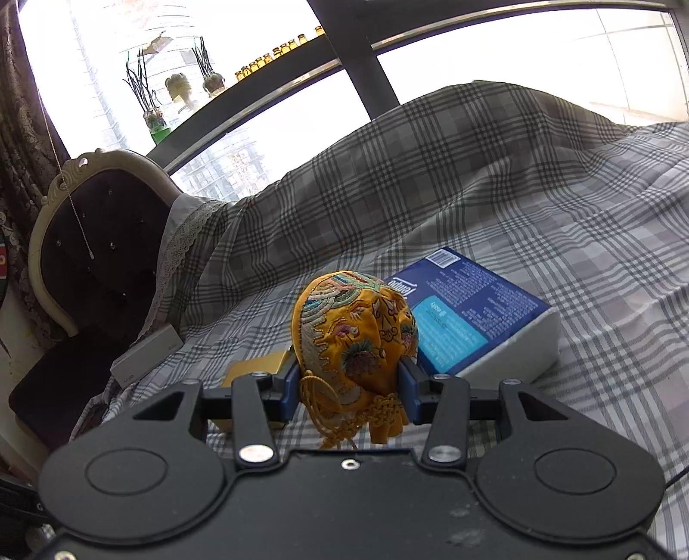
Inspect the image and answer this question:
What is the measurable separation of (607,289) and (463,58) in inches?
25.87

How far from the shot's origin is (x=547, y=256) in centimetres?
31.6

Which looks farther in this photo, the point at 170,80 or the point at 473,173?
the point at 170,80

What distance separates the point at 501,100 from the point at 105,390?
3.243 ft

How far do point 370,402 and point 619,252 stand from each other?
31.8 cm

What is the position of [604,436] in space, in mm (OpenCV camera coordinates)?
(57, 35, 49)

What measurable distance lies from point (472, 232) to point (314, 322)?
0.39 meters

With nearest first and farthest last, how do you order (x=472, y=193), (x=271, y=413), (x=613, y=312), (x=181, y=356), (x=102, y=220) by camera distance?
(x=271, y=413) → (x=613, y=312) → (x=472, y=193) → (x=181, y=356) → (x=102, y=220)

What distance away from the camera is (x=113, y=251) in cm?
62.9

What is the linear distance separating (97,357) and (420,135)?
868mm

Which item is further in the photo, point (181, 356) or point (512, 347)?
point (181, 356)

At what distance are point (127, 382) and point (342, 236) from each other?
1.802 ft

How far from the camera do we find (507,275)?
0.33 meters

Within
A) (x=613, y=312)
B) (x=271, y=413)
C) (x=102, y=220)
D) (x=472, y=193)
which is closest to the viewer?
(x=271, y=413)

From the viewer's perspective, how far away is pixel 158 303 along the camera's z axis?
2.085 ft

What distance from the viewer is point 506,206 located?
0.46m

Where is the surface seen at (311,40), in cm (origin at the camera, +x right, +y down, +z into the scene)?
(-8.9, -52.1, 54.5)

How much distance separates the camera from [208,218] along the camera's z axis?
63.8 cm

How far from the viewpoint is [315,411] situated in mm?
121

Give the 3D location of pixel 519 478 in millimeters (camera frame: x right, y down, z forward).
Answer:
(31, 36, 45)

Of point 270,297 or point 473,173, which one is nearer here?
point 473,173

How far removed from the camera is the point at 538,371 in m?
0.21

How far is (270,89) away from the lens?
2.009ft
